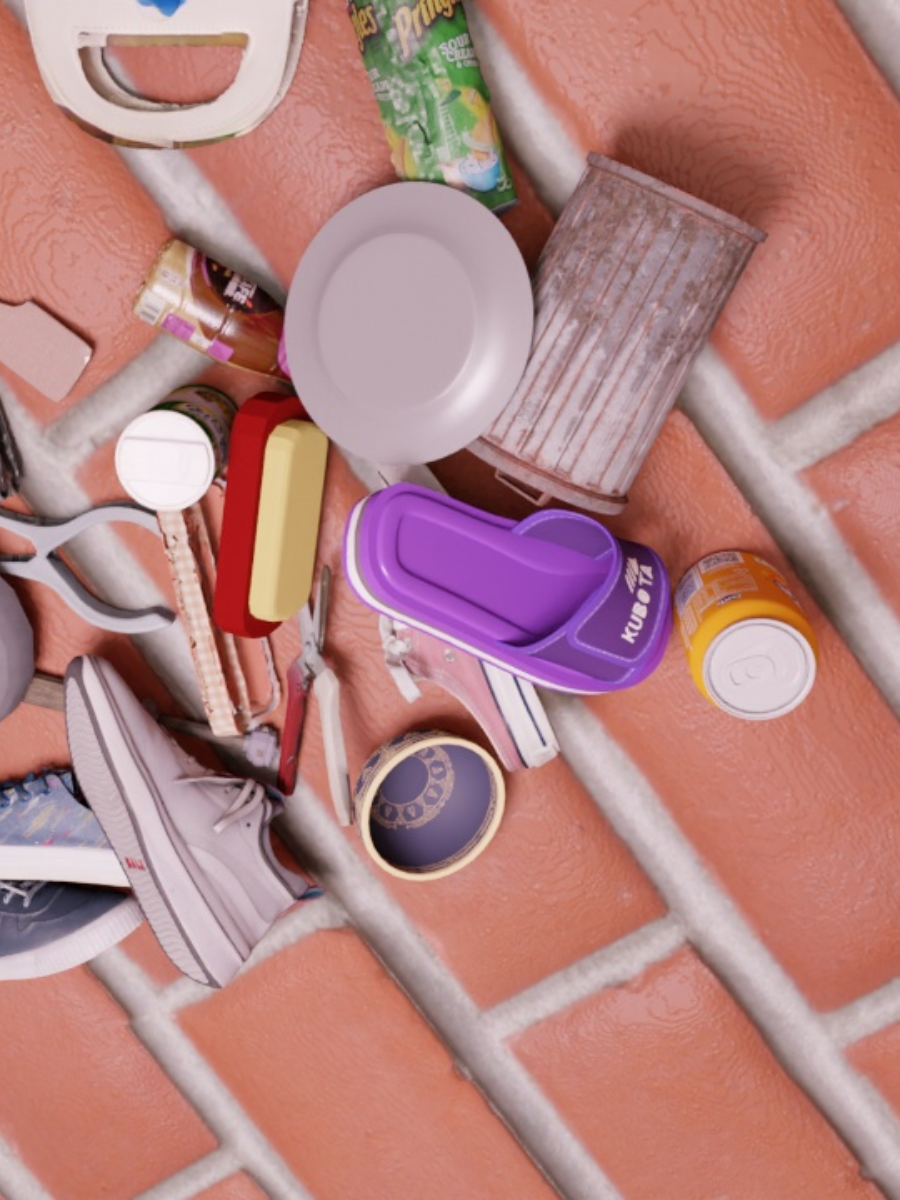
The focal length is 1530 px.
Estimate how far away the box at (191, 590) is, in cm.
111.7
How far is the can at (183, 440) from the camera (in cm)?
105.5
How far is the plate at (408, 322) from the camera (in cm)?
97.7
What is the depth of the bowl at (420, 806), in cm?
112.7
